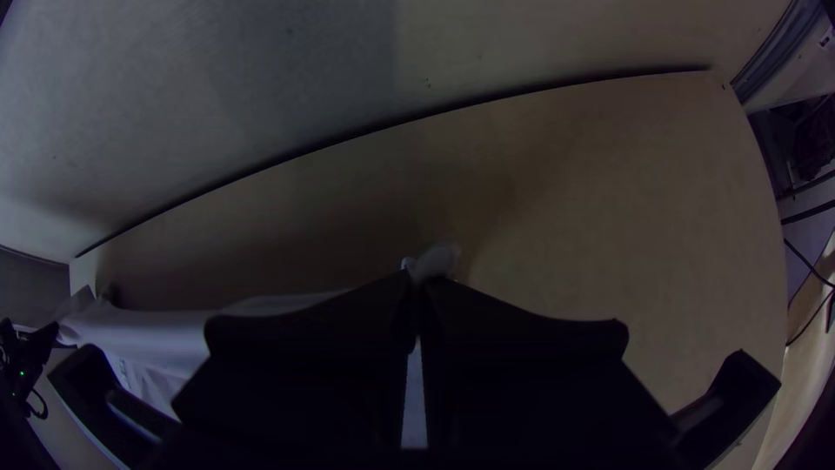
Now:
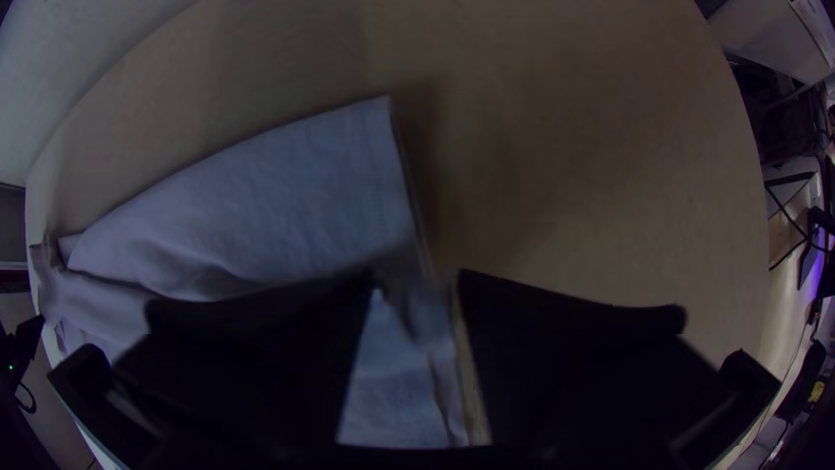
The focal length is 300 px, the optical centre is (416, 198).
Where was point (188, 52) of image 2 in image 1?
[239, 259]
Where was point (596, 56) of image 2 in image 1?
[652, 282]
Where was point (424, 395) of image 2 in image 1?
out of view
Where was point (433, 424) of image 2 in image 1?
out of view
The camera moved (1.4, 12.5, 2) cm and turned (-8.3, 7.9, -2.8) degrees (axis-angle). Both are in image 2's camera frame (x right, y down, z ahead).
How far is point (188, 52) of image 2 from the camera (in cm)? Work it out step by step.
Same point in image 1: (239, 259)
Lens distortion: too large to triangulate
Estimated depth ≈ 16.0 cm
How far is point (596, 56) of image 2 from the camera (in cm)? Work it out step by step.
Same point in image 1: (652, 282)
Lens distortion: too large to triangulate
Estimated depth ≈ 14.4 cm
